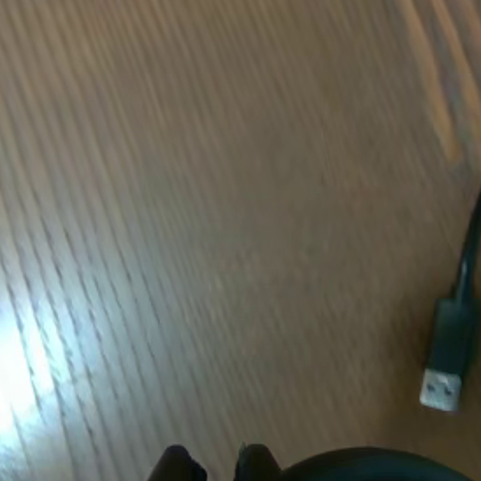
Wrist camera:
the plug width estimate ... 1.6 cm
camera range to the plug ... 20.8 cm
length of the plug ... 4.0 cm
